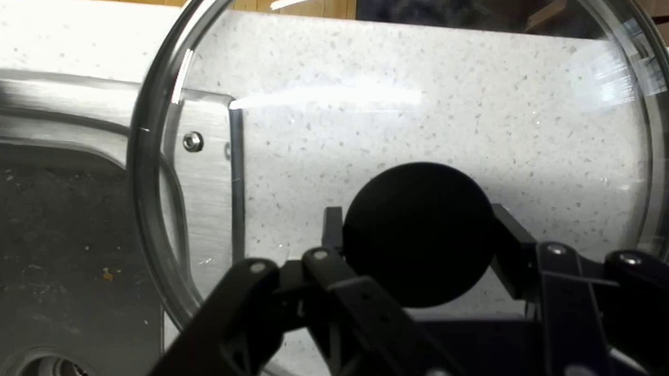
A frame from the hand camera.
So how far away from us is the spot at <230, 45> in this picture?
A) 208 millimetres
B) 434 millimetres
C) 100 millimetres
D) 906 millimetres
A) 208 millimetres

What distance separates the spot at <643, 243> from the camera?
A) 869 millimetres
B) 431 millimetres
C) 214 millimetres
D) 106 millimetres
C) 214 millimetres

What's the as-the-crow-flies distance from the spot at <370, 60> to the spot at <643, 243>?
A) 353 millimetres
B) 89 millimetres
C) 177 millimetres
C) 177 millimetres

What is the distance between the camera and the spot at <160, 177>?
A) 218 millimetres
B) 94 millimetres
C) 143 millimetres
D) 62 millimetres
A) 218 millimetres

What is the distance between the camera and the spot at <381, 291>?
A) 53 millimetres
B) 95 millimetres
C) 30 millimetres
D) 17 millimetres
B) 95 millimetres

